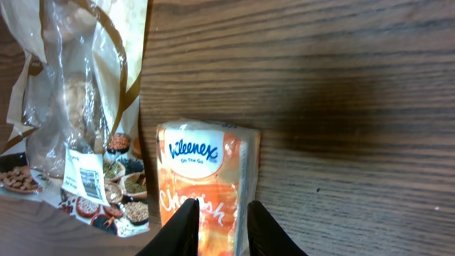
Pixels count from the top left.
gripper-frame offset to the packet at (207, 151)? 0.008 m to the left, 0.014 m up and 0.024 m forward
